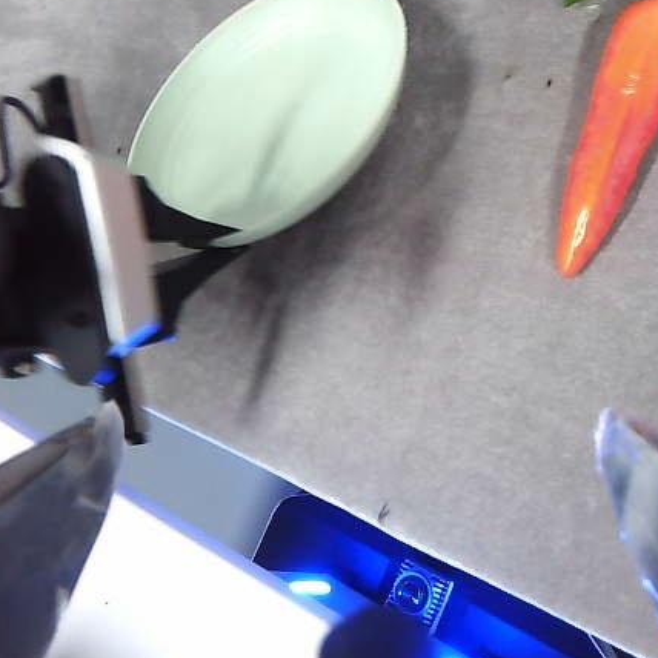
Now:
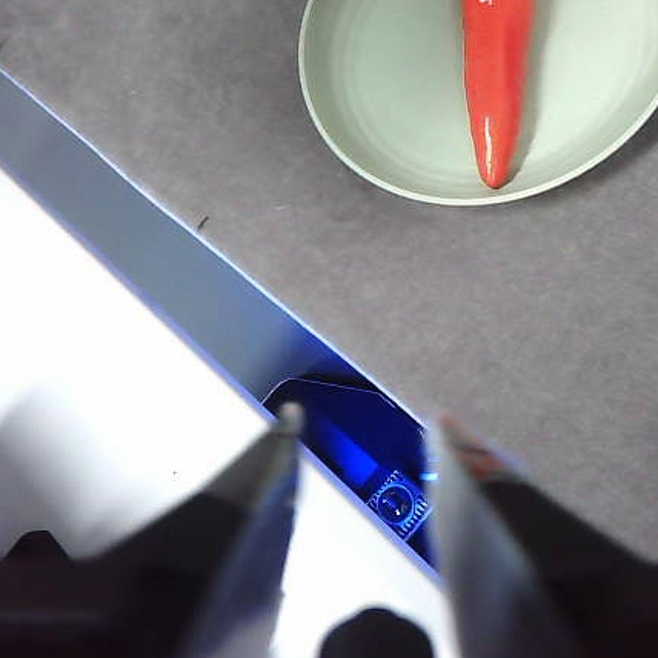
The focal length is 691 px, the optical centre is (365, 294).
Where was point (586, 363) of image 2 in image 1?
[429, 393]
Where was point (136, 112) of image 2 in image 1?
hidden
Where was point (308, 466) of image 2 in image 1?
[221, 561]
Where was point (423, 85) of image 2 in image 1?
[248, 199]
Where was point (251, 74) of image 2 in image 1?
hidden
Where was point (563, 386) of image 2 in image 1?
[415, 419]
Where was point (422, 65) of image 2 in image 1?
[243, 183]
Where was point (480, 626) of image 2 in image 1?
on the gripper
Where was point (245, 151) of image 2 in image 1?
hidden
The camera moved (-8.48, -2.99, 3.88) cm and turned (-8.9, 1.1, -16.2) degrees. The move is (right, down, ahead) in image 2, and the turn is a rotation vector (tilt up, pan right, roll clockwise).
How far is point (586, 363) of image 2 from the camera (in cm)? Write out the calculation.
In image 1: (429, 393)
Lens distortion: small
With the camera's turn undone = (429, 393) rotated by (8.9, -1.1, 16.2) degrees = (400, 298)
Disparity in x = 400 − 586 = -186 px
Pixels from centre = 400 − 365 = 35 px
Depth = (focal length × move right − pixels from centre × move ahead) ÷ disparity = (691 × (-8.48) − 35 × 3.88) ÷ (-186) = (-5859.68 − 135.8) ÷ (-186) = -5995.48 ÷ (-186) = 32.2 cm
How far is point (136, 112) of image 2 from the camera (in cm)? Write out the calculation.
In image 1: hidden, so can't triangulate
Depth by eye ≈ 43.4 cm
